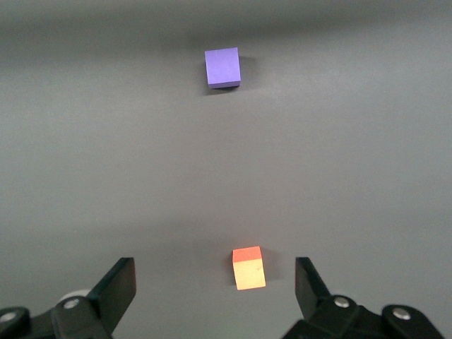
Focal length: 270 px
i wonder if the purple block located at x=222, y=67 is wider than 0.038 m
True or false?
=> true
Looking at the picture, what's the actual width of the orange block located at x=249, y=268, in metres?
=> Somewhere near 0.065 m.
